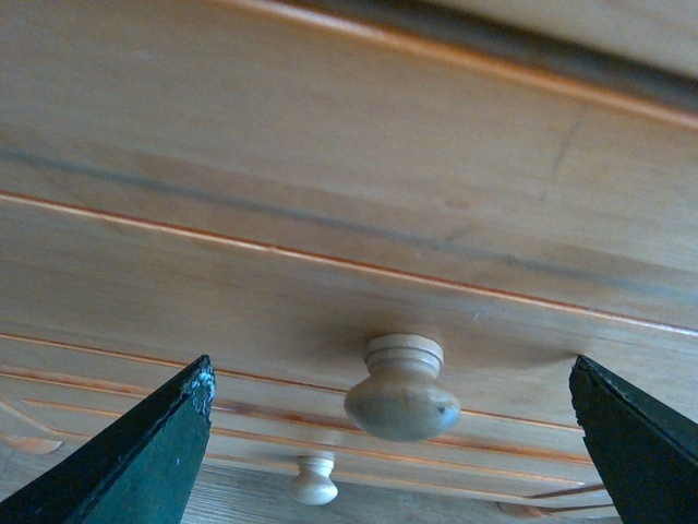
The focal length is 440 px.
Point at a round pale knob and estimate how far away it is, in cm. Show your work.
Position in the image: (398, 404)
Opposite edges: (402, 334), (402, 440)
Size in pixels = 440 − 334 = 106 px
Actual size ≈ 2.3 cm
Depth = focal length × actual size / size in pixels = 440 × 2.3 / 106 = 9.5 cm
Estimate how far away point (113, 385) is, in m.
0.152
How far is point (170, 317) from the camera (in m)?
0.101
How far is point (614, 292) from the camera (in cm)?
7.6
